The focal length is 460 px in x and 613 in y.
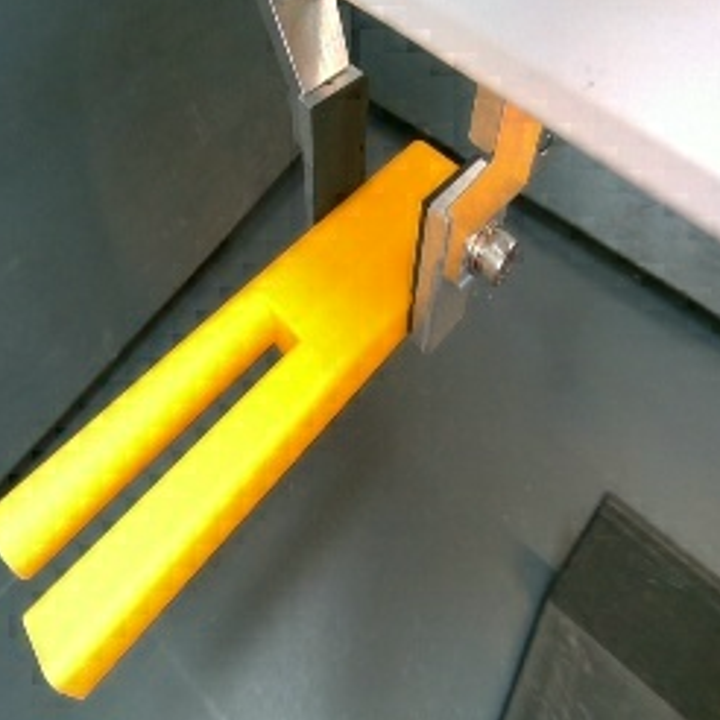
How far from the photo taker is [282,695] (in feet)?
0.57

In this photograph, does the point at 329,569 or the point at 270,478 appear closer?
the point at 270,478

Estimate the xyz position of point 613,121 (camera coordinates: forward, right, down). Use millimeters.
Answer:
(63, 35, -24)

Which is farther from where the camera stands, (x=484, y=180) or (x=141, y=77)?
(x=141, y=77)

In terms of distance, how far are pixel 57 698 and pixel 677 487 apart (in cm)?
27.0

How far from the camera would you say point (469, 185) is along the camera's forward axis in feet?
0.39

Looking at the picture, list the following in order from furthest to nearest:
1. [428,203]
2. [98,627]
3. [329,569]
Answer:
1. [329,569]
2. [428,203]
3. [98,627]

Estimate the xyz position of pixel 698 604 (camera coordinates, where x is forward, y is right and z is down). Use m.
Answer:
(0.162, 0.119, 0.064)

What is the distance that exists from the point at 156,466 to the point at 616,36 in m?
0.21

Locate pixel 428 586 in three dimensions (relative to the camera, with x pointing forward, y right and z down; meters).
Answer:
(0.191, 0.029, 0.071)

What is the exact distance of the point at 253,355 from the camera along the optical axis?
0.441 ft

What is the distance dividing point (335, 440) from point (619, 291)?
171 millimetres

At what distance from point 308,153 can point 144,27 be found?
0.14 metres

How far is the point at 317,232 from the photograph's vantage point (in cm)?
15.2

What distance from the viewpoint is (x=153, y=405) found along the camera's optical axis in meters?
0.12

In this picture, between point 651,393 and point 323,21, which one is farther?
point 651,393

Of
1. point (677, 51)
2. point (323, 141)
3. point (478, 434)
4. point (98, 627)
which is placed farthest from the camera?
point (478, 434)

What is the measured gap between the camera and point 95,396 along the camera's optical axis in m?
0.22

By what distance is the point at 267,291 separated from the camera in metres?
0.14

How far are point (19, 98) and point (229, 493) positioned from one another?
175 mm

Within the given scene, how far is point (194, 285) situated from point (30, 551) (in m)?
0.15

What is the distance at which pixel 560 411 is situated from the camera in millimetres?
226

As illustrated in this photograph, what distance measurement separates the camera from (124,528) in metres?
0.11
